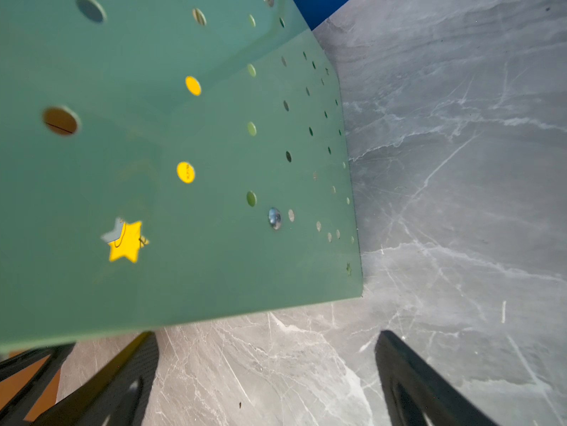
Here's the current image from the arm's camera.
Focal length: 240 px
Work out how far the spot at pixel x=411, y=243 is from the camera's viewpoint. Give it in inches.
Close to 7.2 inches.
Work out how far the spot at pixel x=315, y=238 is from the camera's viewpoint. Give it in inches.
Close to 5.3 inches.
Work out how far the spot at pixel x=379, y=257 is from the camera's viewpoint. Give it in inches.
Close to 7.6 inches.
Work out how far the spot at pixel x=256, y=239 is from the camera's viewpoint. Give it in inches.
Close to 3.6 inches.
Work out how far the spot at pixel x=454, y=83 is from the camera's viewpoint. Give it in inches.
Close to 7.3 inches.
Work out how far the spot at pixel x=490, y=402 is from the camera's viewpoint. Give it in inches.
Close to 5.7 inches.
